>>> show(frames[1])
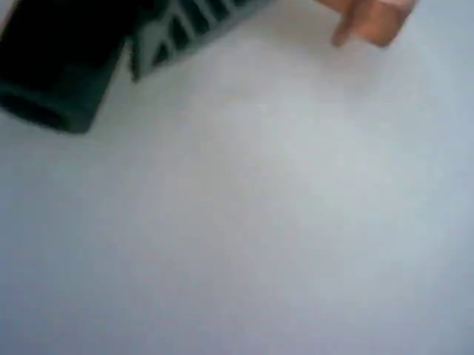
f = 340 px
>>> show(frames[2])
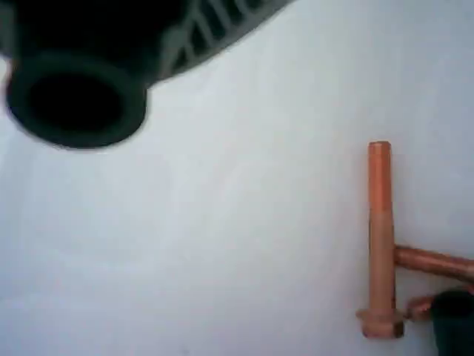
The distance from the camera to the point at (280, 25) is 298 mm.
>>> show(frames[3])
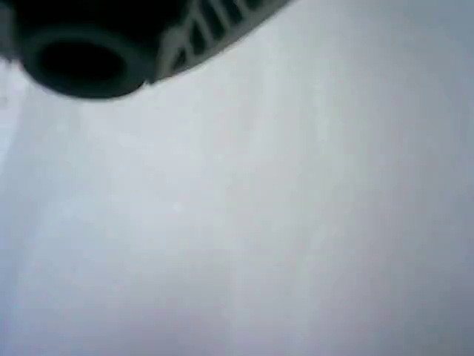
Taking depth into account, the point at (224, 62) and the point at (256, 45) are 19 mm apart.
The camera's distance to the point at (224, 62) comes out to 189 mm.
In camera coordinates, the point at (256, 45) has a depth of 186 mm.
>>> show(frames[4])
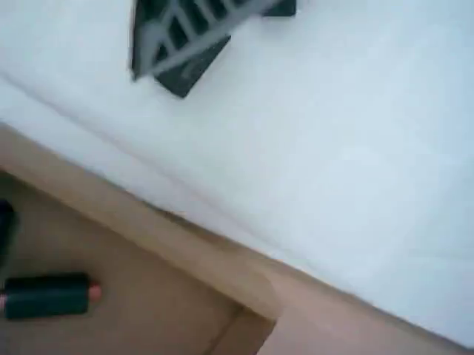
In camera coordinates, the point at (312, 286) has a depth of 305 mm.
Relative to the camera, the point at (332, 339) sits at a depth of 292 mm.
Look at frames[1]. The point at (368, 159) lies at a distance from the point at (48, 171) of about 154 mm.
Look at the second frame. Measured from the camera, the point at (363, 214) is 295 mm away.
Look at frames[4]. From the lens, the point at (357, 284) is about 302 mm away.
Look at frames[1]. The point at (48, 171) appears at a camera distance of 163 mm.
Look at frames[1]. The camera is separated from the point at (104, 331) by 169 mm.
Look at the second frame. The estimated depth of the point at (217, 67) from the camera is 294 mm.
